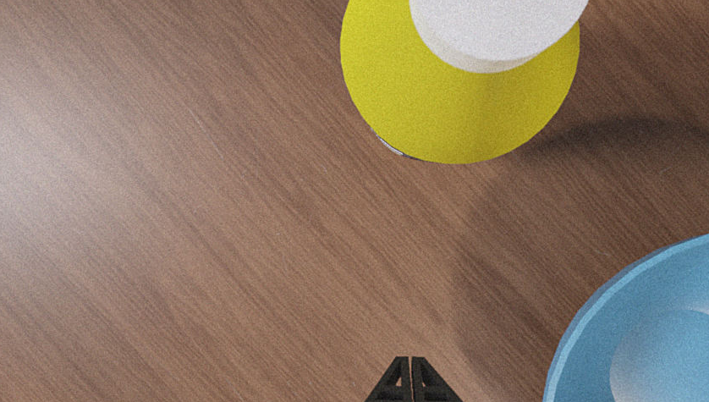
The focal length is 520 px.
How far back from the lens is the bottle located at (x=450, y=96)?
11.7 cm.
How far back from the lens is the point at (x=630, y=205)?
27.6 cm.
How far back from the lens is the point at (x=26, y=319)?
30.8 cm.
